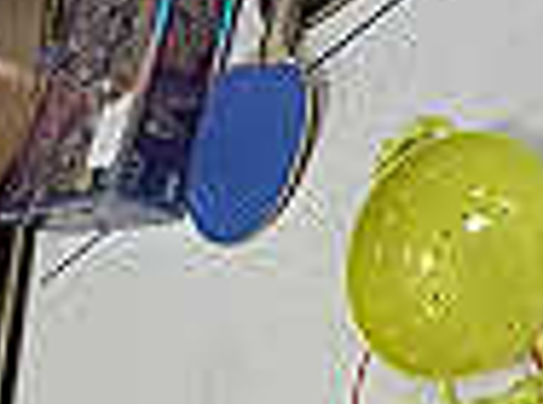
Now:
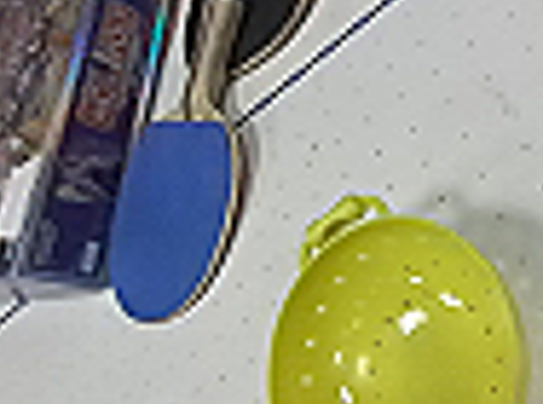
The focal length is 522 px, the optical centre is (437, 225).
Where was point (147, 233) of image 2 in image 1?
[224, 166]
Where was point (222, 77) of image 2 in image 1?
[297, 25]
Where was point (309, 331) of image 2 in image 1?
[380, 237]
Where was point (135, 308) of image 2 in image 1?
[212, 232]
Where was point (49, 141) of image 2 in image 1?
[140, 80]
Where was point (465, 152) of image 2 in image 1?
[522, 89]
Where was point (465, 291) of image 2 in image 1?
[522, 201]
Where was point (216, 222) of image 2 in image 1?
[287, 159]
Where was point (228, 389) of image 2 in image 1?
[297, 299]
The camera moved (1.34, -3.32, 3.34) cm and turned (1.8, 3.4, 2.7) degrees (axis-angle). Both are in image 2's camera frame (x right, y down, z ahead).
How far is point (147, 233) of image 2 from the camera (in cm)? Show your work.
Match in image 1: (224, 166)
Lens distortion: small
Without the rotation = (224, 166) rotated by (-1.8, -3.4, -2.7) degrees = (185, 192)
Shift in y = 192 − 233 = -41 px
Pixels from centre = 192 − 225 = -33 px
Depth = (focal length × move down − pixels from centre × move ahead) / shift = (522 × (-3.32) − (-33) × 3.34) / (-41) = (-1733.04 − (-110.22)) / (-41) = -1622.82 / (-41) = 39.6 cm
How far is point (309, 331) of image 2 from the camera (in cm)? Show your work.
Match in image 1: (380, 237)
Lens distortion: small
Without the rotation = (380, 237) rotated by (-1.8, -3.4, -2.7) degrees = (349, 257)
Shift in y = 257 − 331 = -74 px
Pixels from centre = 257 − 225 = 32 px
Depth = (focal length × move down − pixels from centre × move ahead) / shift = (522 × (-3.32) − 32 × 3.34) / (-74) = (-1733.04 − 106.88) / (-74) = -1839.92 / (-74) = 24.9 cm
